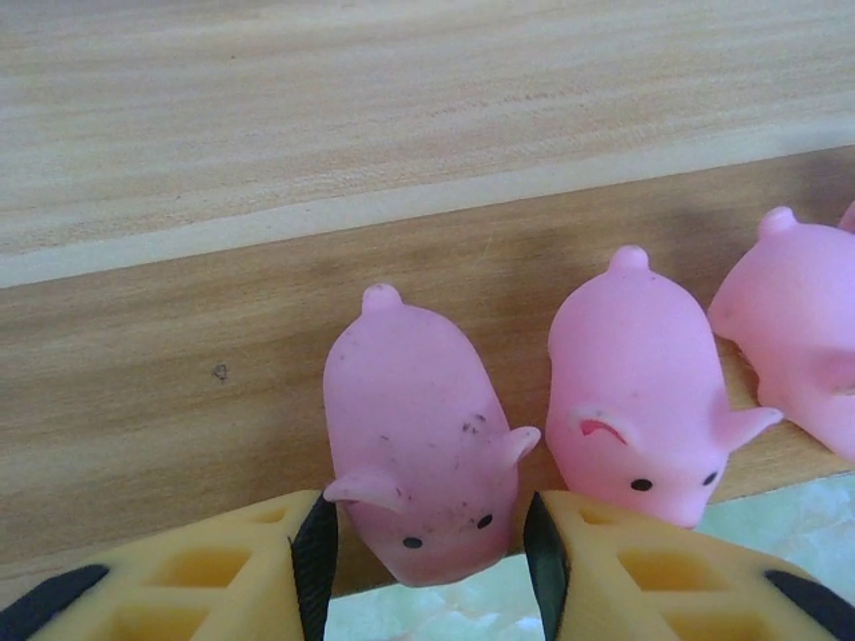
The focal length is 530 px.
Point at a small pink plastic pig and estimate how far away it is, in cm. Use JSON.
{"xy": [429, 453], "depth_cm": 7.7}
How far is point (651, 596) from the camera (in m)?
0.058
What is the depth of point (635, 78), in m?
0.151
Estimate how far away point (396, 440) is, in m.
0.079
